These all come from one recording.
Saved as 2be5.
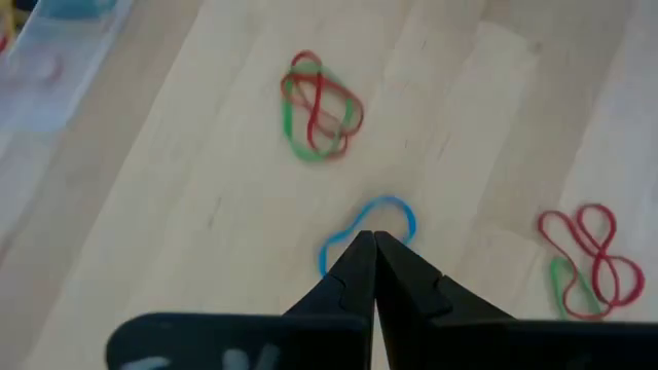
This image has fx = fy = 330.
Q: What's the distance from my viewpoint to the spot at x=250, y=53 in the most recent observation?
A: 9.3 inches
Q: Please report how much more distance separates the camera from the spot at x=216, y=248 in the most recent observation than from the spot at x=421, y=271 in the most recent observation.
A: 5.8 inches
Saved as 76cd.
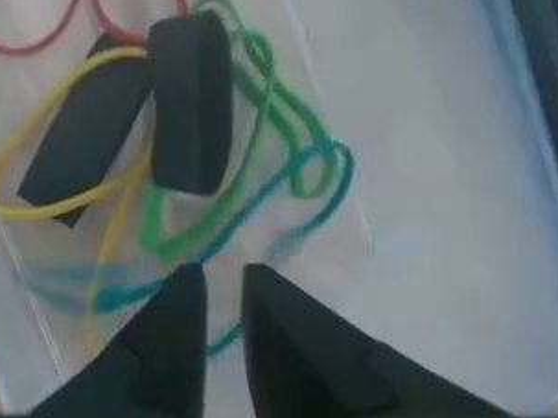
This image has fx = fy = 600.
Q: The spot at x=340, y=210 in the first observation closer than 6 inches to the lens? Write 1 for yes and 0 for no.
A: 0
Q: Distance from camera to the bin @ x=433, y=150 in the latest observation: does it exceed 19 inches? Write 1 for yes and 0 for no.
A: 0
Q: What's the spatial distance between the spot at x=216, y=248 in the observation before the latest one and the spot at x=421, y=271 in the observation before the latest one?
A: 7.0 inches
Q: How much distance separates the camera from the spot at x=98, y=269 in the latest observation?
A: 7.5 inches
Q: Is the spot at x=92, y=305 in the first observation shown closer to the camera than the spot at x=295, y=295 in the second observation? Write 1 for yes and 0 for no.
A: 0
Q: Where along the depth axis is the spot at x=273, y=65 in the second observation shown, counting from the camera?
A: 8.2 inches
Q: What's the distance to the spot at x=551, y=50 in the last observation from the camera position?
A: 9.6 inches
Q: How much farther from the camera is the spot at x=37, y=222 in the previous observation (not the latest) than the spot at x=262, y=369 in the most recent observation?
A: 5.4 inches
